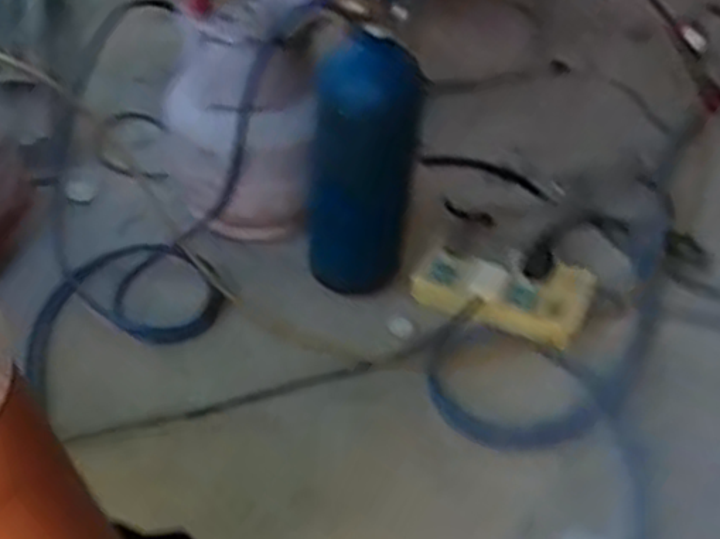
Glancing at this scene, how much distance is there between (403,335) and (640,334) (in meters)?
0.257

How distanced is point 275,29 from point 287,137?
11.5cm

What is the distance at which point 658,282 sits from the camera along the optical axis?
112.0 centimetres

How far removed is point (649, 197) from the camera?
1191 mm

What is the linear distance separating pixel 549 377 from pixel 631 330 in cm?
10.9

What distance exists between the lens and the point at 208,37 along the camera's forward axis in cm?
98.0

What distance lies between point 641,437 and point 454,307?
23.2 cm

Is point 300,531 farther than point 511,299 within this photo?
No

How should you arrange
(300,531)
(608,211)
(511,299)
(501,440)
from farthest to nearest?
(608,211) → (511,299) → (501,440) → (300,531)

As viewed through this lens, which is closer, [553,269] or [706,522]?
[706,522]

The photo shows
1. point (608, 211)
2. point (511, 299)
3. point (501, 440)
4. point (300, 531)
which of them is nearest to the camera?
point (300, 531)

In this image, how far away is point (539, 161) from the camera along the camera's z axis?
1235 mm

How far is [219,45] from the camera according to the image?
977 mm

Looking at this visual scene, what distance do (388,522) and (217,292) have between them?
320 mm

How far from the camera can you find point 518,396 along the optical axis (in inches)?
39.54

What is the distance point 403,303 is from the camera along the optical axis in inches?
42.13

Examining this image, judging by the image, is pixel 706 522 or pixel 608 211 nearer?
pixel 706 522

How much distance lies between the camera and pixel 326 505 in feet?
2.927

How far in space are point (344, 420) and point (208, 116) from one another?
351mm

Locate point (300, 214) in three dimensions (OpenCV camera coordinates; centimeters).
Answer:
(-6.9, -6.1, 109.1)

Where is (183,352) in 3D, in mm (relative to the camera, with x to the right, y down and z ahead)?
(-188, 89, 996)

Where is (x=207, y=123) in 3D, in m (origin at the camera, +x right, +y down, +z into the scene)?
(-0.164, -0.154, 1.022)

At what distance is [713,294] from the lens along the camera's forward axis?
1118mm
